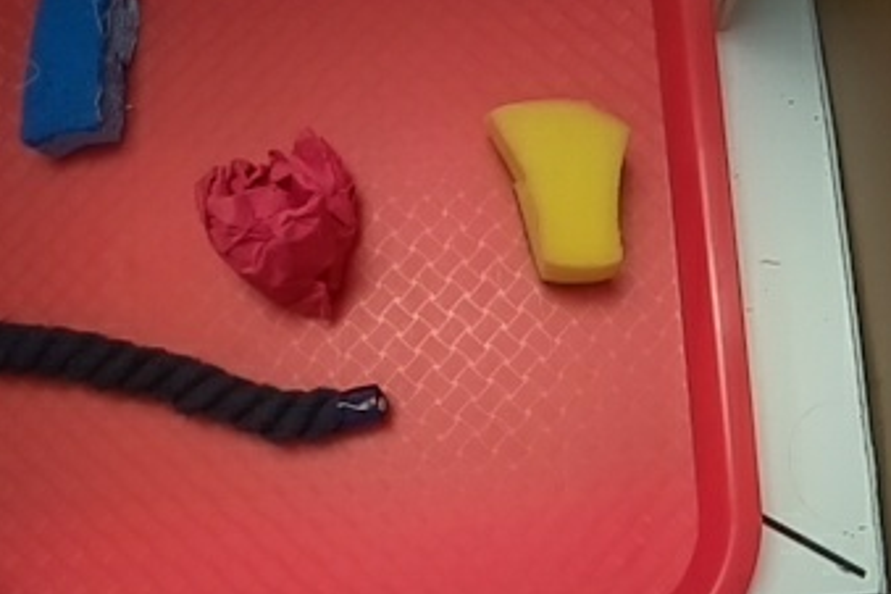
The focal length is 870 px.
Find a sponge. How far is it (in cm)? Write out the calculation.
Position in the image: (563, 187)
Endpoints: (558, 101), (558, 282)
Apparent size = 282 − 101 = 181 px
Real size ≈ 6.3 cm
Depth = focal length × real size / apparent size = 870 × 6.3 / 181 = 30.3 cm
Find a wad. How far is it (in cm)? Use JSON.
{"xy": [285, 219], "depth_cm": 28.4}
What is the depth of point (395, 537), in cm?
30.1
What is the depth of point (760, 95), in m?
0.32
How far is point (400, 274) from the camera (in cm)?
30.9
